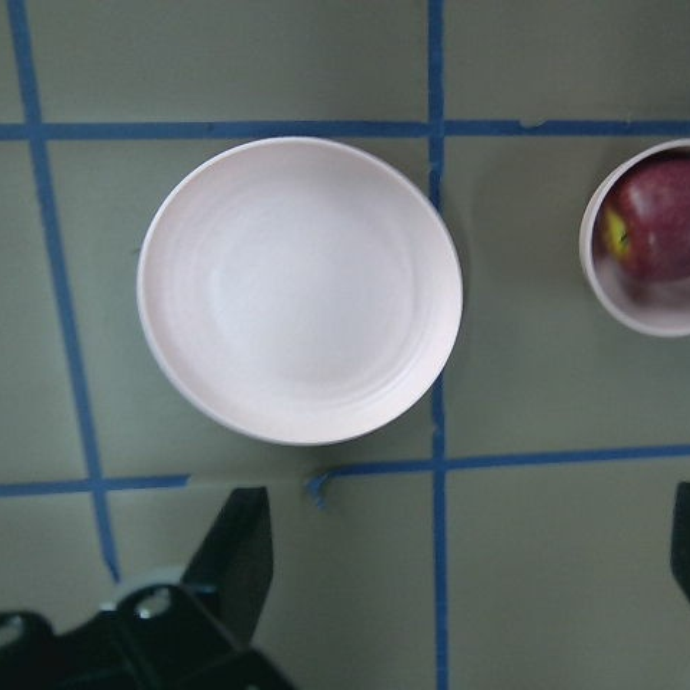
(1) how wide the plate @ 299,272 is? No need to be exact.
Solution: 197 mm, roughly.
(2) Depth estimate for the bowl @ 689,305, please. No need to be exact.
Solution: 442 mm or so.
(3) Please determine how far apart the bowl @ 689,305 and the plate @ 299,272 are. No need to be exact.
Solution: About 255 mm.
(4) What's the depth to the plate @ 299,272? No need to be exact.
Solution: Around 434 mm.
